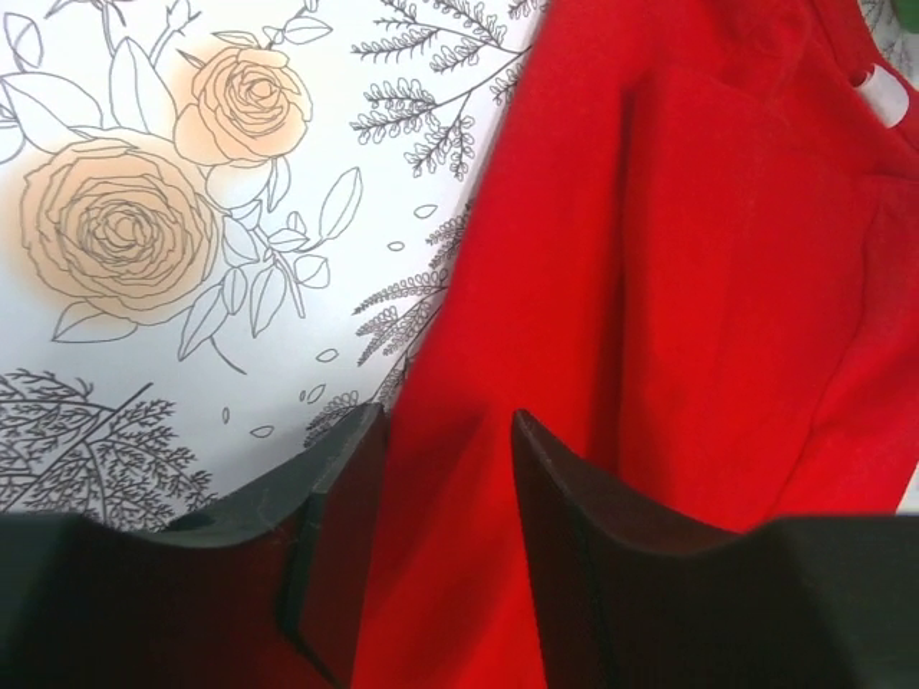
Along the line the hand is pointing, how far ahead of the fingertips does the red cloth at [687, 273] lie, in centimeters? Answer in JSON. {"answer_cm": 4.7}
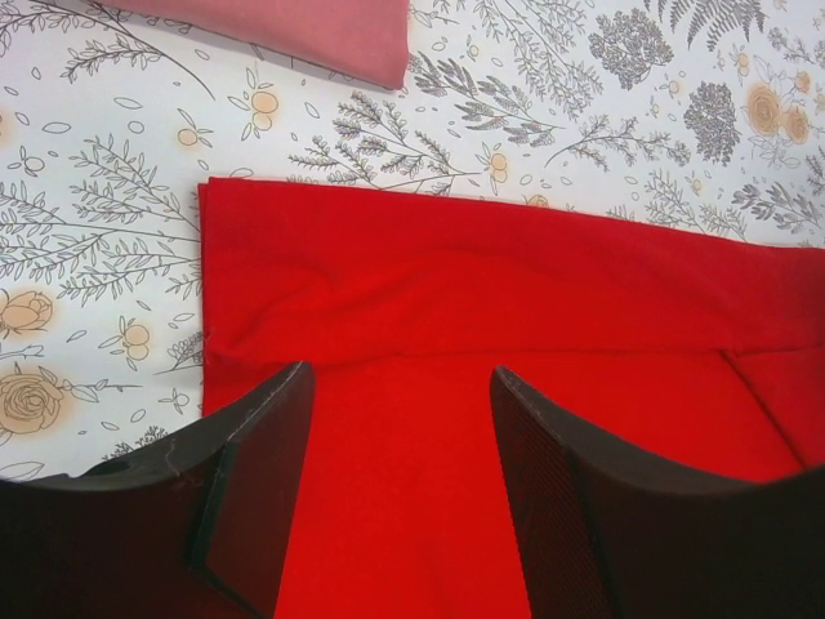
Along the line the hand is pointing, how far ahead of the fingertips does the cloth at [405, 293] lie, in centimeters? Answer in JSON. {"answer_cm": 10.3}
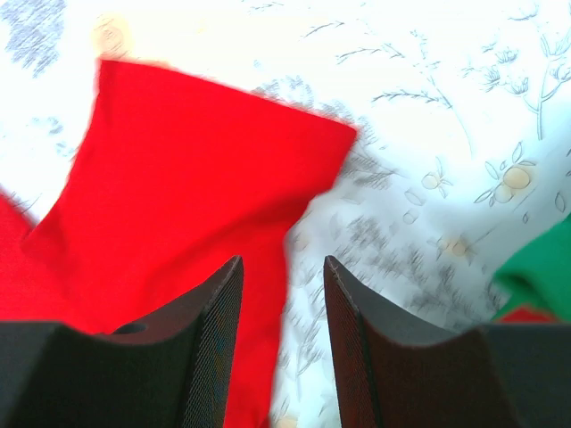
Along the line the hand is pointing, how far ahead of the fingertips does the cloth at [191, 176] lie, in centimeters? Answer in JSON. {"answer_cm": 7.7}
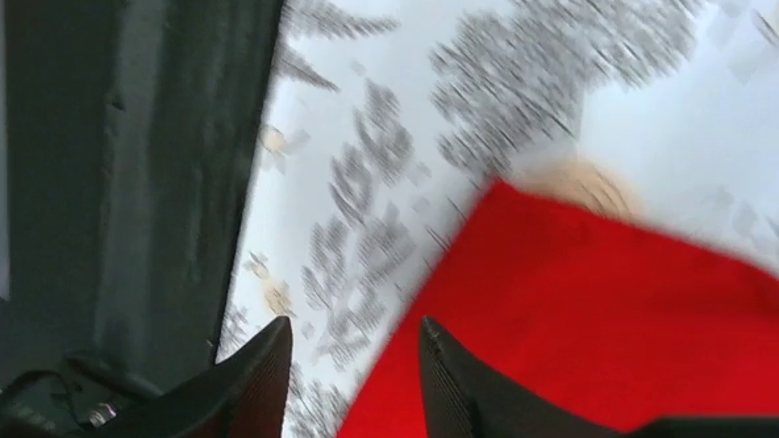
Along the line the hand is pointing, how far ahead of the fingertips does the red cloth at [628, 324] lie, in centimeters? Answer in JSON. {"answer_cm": 0.9}
